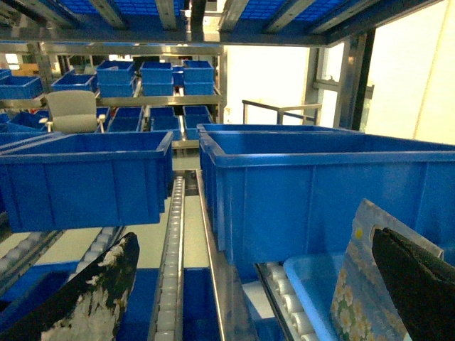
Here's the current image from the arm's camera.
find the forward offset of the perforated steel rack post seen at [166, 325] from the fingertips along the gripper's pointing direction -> approx. 13.3 centimeters
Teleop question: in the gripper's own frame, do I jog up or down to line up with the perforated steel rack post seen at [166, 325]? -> down
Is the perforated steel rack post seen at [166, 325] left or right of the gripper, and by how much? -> left: 9.1 centimeters
